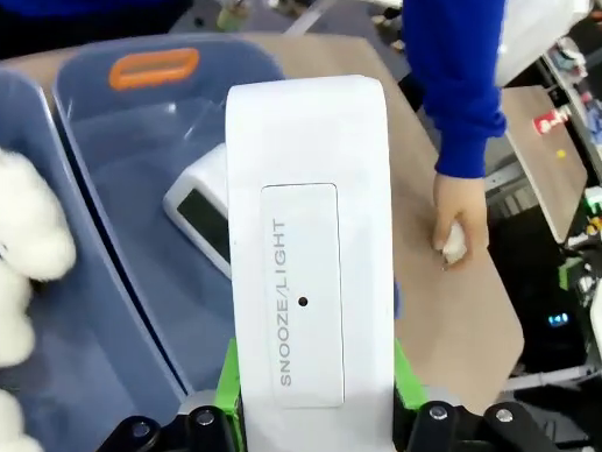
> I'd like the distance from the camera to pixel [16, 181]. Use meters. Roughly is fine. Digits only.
0.20
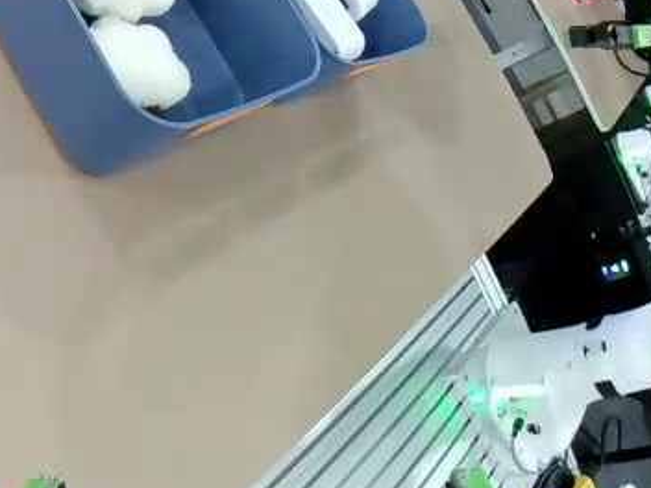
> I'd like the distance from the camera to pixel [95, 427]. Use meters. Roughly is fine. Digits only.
0.38
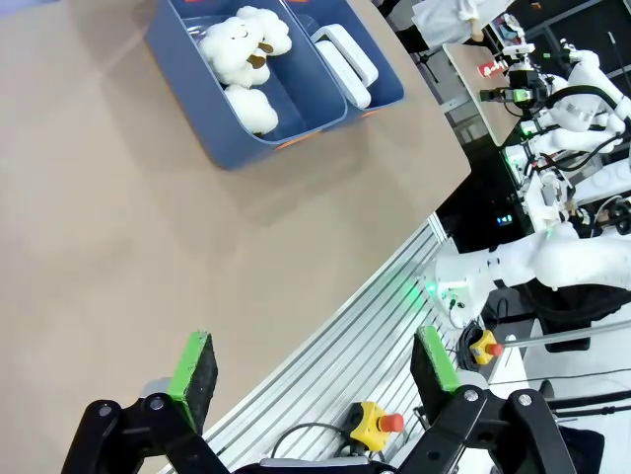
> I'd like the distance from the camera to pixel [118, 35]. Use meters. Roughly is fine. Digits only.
0.38
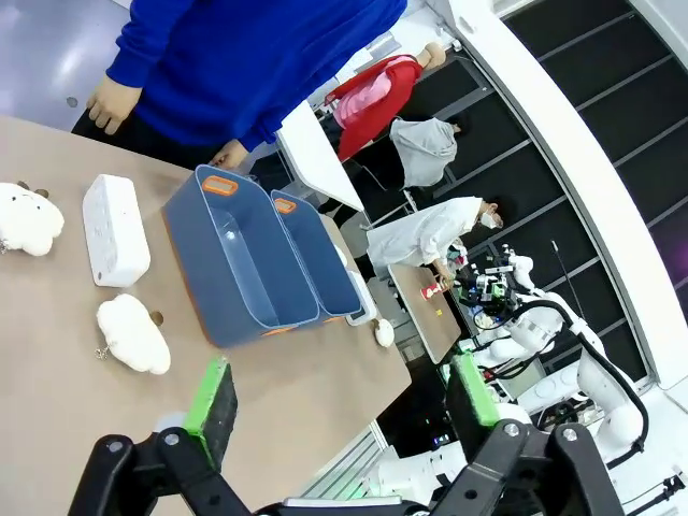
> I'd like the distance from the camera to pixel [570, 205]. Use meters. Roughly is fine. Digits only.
3.41
